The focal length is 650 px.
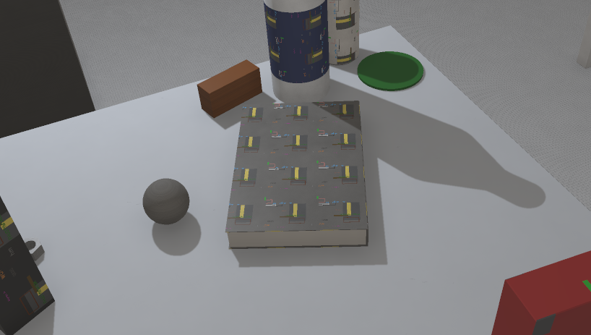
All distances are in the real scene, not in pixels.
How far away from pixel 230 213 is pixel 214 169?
120mm

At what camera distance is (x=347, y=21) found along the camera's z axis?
3.252 ft

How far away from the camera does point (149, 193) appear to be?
2.572 feet

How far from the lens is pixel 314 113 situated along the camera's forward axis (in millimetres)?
911

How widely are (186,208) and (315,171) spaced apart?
0.166 m

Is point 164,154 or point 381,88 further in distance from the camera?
point 381,88

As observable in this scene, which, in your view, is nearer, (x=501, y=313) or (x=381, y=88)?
(x=501, y=313)

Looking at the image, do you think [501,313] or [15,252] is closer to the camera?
[501,313]

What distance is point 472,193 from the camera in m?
0.821

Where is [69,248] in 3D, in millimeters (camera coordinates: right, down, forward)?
(-275, 99, 797)

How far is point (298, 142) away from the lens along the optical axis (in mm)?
868

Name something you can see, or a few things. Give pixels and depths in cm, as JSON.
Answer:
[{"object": "can", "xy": [343, 27], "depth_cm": 99.6}, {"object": "book", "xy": [298, 177], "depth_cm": 81.8}, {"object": "block", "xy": [230, 88], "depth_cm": 95.8}, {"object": "coaster", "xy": [390, 71], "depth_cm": 101.9}]

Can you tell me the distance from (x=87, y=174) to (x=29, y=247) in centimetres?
13.6

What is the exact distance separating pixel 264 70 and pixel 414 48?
0.248 metres

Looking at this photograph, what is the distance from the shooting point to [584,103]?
202.2 cm

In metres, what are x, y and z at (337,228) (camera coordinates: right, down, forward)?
(0.049, 0.070, 0.752)

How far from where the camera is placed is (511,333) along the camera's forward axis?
0.510 meters

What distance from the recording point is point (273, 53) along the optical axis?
936 mm
